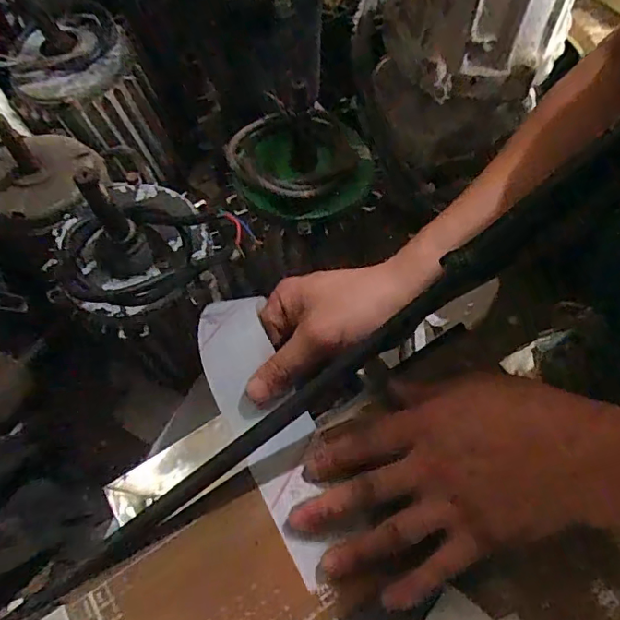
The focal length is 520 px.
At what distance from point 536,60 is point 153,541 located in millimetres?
513

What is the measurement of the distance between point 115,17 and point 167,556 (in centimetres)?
56.6

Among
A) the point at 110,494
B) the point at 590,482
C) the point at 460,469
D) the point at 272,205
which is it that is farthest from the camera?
the point at 272,205

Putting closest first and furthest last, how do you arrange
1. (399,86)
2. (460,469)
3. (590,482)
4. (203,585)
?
(590,482) → (460,469) → (203,585) → (399,86)

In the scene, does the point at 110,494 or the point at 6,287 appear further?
the point at 6,287

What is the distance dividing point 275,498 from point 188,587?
0.069 m

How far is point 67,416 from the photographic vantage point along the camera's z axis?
21.10 inches

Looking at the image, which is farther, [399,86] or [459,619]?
[399,86]

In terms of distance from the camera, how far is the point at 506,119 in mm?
538

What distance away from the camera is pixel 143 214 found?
427 mm

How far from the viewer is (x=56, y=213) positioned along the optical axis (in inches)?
19.52

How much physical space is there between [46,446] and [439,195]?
1.689 ft

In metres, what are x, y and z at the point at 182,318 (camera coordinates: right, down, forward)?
(-0.107, 0.007, 0.438)

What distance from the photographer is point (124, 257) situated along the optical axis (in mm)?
422

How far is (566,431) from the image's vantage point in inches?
10.38

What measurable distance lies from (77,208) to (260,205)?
185 mm

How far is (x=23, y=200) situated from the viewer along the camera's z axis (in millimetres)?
494

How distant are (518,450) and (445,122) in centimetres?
37.6

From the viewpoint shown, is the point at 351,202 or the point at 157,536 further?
the point at 351,202

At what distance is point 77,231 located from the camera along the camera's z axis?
414 mm

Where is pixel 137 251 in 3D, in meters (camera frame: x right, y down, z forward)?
(-0.139, -0.048, 0.420)

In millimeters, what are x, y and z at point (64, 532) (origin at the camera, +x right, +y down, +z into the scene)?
(-228, 206, 495)

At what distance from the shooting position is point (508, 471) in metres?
0.266
